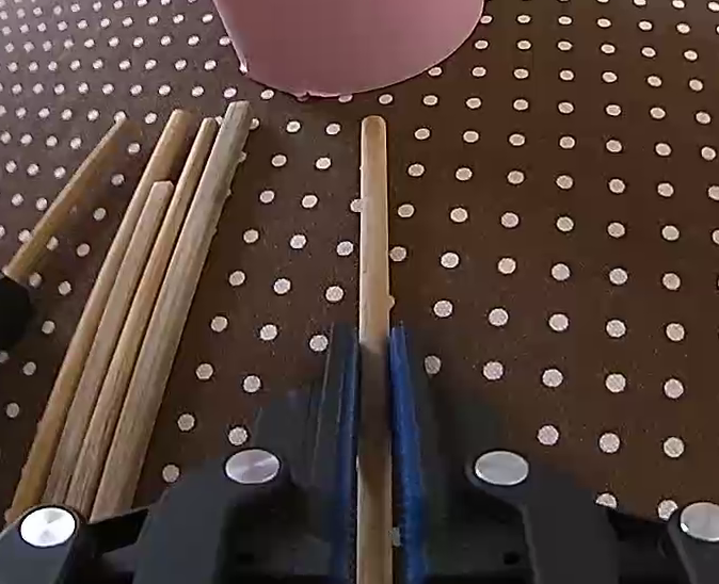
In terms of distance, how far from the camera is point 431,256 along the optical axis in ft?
0.469

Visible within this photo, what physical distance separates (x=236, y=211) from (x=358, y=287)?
39mm

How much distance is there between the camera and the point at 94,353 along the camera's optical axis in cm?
13.7

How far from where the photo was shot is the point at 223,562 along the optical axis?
0.066 metres

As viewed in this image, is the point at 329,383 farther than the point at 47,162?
No

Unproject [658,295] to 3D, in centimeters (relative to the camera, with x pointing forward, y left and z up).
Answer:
(12.7, -6.1, -0.2)

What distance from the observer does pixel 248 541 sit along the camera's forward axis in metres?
0.074

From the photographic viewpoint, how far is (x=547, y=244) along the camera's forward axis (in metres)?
0.138

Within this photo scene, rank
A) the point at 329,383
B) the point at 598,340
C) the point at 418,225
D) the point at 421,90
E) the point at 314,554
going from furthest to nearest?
the point at 421,90, the point at 418,225, the point at 598,340, the point at 329,383, the point at 314,554

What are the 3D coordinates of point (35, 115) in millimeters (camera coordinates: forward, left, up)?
(197, 109, 55)

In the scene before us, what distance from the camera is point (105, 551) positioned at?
0.074 metres

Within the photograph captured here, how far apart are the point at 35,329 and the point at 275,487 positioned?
101mm

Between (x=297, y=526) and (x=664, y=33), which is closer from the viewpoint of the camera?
(x=297, y=526)

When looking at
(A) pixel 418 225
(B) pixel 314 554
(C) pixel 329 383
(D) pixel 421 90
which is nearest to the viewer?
(B) pixel 314 554

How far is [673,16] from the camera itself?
0.165 m

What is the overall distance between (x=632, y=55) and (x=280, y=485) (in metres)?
0.145

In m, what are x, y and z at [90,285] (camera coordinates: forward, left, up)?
(0.154, 0.066, 0.000)

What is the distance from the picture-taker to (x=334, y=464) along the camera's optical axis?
86 mm

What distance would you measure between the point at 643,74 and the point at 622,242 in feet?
0.178

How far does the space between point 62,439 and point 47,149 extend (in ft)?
0.332

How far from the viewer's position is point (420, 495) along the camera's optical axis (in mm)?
79

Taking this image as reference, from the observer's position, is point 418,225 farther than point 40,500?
Yes
